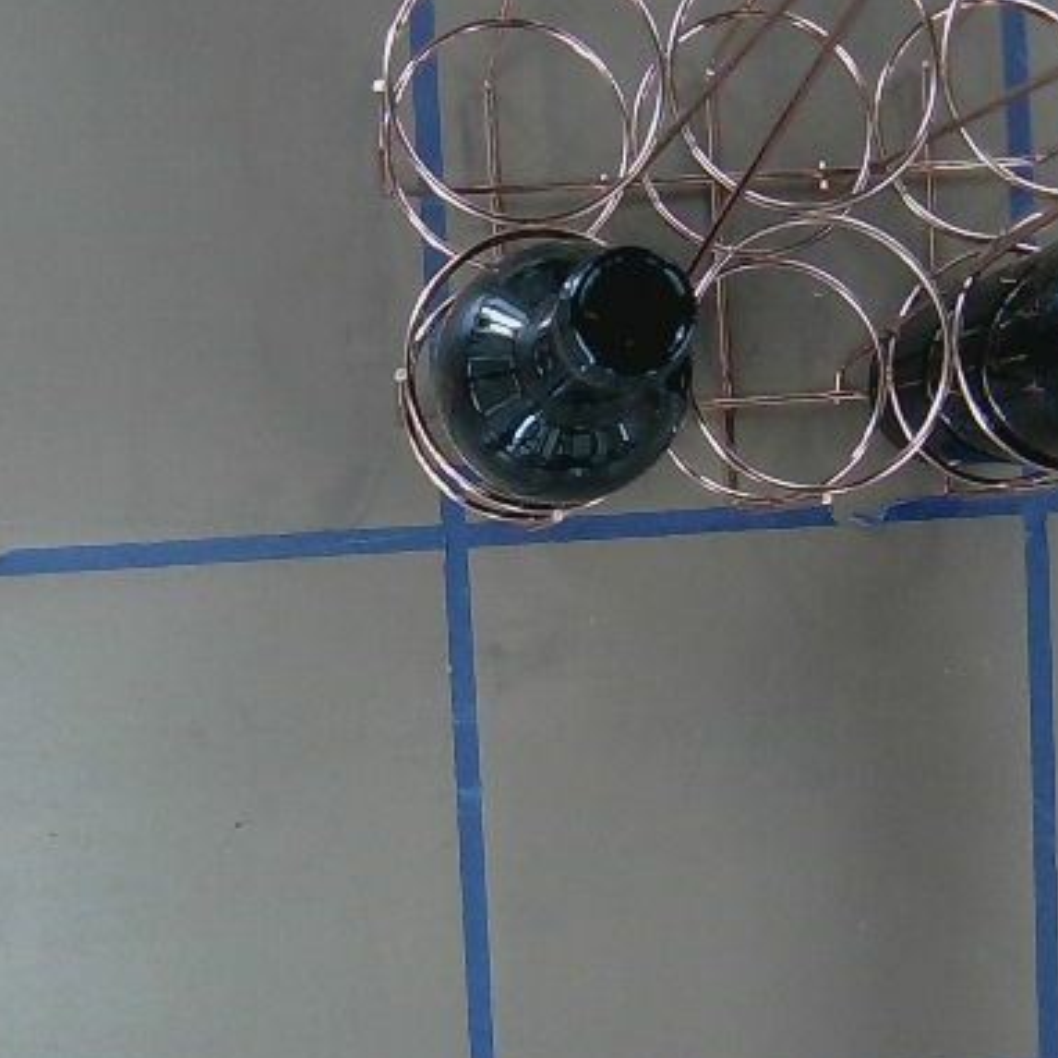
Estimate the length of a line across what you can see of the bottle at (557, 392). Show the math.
Real size ≈ 7.2 cm
Opposite edges: (549, 506), (570, 241)
Size in pixels = √((570 − 549)² + (506 − 241)²) = 266 px
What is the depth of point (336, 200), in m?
0.50
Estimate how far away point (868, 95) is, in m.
0.51
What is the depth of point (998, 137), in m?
0.52
